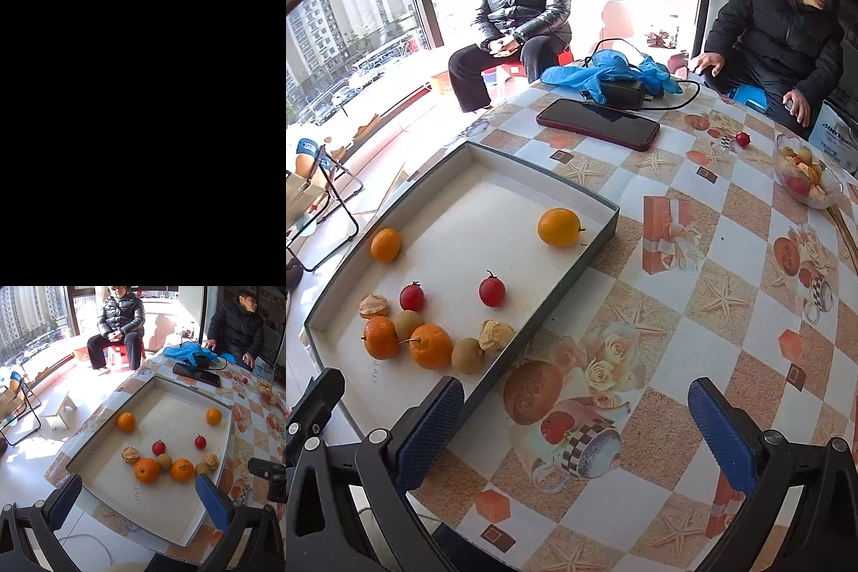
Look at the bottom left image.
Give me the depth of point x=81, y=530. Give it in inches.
Roughly 21.3 inches.
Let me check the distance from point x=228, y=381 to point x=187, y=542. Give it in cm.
Roughly 48.1 centimetres.
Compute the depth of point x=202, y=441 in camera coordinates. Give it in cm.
Roughly 22.3 centimetres.
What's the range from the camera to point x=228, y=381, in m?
Roughly 0.390 metres.
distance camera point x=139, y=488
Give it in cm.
Roughly 19.2 centimetres.
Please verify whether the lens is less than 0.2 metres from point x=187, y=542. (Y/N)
Y.
